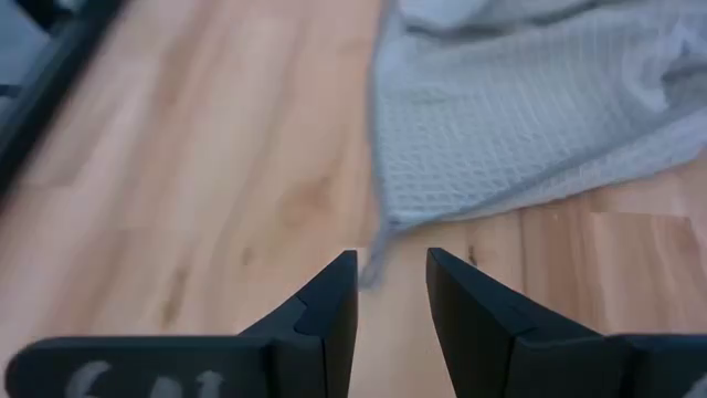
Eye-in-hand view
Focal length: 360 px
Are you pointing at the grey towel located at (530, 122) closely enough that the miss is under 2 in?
No.
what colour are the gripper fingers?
black or very dark
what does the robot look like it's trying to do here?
it seems to be reaching for the corner of a cloth, maybe to pick it up or fold it.
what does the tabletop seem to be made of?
it looks like it's made of wood.
